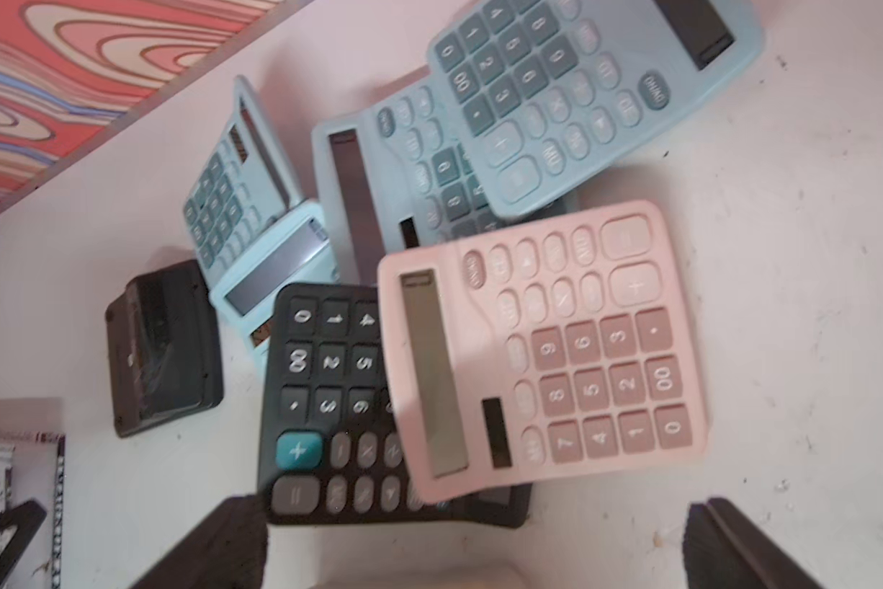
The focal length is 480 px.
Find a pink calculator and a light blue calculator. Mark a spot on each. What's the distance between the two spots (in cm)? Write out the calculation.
Pink calculator: pixel (539, 350), depth ≈ 24.0 cm
Light blue calculator: pixel (611, 34), depth ≈ 24.6 cm
Difference across the image ≈ 15.3 cm
Depth difference = 24.6 - 24.0 = 0.6 cm
Total distance = sqrt(difference across the image^2 + depth difference^2) = sqrt(15.3^2 + 0.6^2) = 15.3 cm
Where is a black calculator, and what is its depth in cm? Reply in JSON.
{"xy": [332, 466], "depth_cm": 25.6}
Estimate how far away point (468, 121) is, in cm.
27.4
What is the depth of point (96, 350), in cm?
49.2
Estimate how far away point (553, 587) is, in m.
0.263
